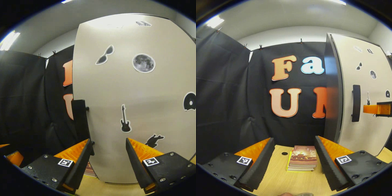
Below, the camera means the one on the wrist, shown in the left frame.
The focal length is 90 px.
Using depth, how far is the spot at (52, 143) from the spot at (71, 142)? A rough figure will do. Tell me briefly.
Approximately 256 millimetres.
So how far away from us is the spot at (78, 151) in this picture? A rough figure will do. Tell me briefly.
Maybe 97 millimetres.
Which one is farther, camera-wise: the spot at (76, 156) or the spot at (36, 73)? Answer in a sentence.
The more distant is the spot at (36, 73).
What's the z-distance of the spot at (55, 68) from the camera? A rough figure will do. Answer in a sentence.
It's roughly 751 millimetres from the lens.
